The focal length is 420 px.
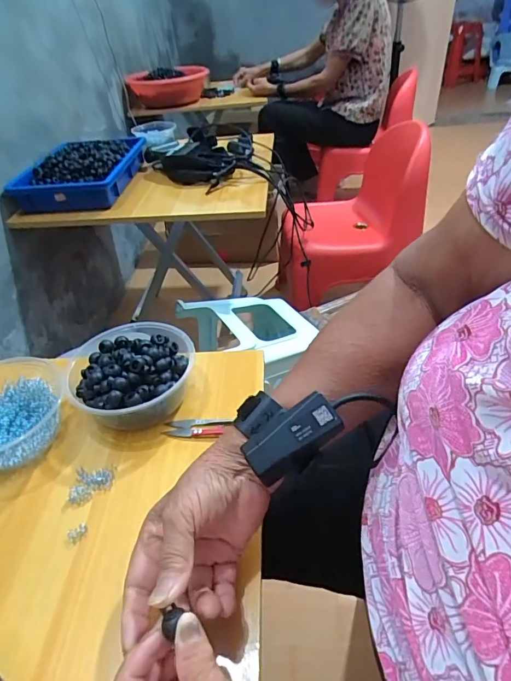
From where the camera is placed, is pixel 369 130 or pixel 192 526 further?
pixel 369 130

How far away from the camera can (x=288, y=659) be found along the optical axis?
0.707m

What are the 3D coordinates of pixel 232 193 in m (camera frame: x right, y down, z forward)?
(-0.057, -0.360, 1.035)

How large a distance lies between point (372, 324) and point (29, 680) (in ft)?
1.194

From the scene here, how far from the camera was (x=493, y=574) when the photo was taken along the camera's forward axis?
18.2 centimetres

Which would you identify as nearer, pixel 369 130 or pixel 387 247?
pixel 387 247

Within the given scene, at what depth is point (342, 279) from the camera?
1188mm

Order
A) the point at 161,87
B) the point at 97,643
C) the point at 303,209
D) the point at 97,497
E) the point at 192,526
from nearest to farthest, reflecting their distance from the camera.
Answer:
the point at 192,526 < the point at 97,643 < the point at 97,497 < the point at 303,209 < the point at 161,87

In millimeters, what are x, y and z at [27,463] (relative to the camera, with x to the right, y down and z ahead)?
(-237, 128, 440)

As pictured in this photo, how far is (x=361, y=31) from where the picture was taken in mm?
1546

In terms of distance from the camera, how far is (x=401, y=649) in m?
0.254

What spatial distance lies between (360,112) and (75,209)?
1.264m

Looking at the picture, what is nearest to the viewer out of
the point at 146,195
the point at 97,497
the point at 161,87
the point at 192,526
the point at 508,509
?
the point at 508,509

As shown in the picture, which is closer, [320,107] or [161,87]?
[161,87]

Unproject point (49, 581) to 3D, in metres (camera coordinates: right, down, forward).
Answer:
(-0.174, 0.204, 0.358)

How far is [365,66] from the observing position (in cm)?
163.3

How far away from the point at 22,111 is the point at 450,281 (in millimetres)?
1132

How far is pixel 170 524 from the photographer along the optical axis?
0.286m

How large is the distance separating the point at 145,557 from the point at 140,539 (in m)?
0.013

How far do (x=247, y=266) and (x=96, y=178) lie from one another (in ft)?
2.797

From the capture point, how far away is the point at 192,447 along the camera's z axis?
1.487 feet

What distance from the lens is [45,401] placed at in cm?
47.9

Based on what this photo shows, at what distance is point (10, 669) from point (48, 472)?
6.57 inches
